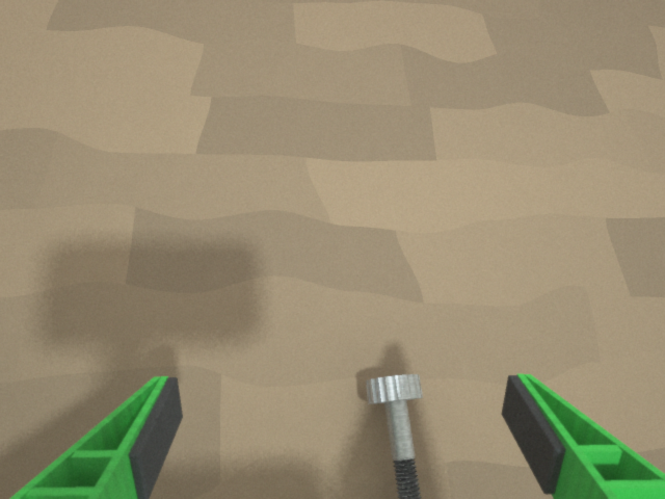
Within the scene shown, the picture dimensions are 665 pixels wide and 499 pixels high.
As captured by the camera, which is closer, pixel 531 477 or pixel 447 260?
pixel 531 477

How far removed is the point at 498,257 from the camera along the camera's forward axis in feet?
0.634

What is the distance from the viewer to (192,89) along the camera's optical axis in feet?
0.662

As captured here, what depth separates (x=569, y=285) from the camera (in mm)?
193

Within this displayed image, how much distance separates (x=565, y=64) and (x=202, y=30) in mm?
196

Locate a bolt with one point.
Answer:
[399, 426]

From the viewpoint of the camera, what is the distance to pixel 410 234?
0.626ft

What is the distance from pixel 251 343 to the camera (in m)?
0.163

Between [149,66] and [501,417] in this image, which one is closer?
[501,417]

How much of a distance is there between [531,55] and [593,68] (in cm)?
3.8

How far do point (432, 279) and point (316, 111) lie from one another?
3.73 inches

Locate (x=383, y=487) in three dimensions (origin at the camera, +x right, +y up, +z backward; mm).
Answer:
(18, -82, -152)

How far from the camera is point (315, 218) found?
0.612 feet

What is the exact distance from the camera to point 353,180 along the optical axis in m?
0.197

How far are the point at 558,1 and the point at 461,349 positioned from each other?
227 millimetres

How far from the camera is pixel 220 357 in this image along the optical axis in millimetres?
160

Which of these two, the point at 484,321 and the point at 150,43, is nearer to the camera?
the point at 484,321

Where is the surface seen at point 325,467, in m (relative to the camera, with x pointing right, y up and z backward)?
(-0.002, -0.075, -0.152)
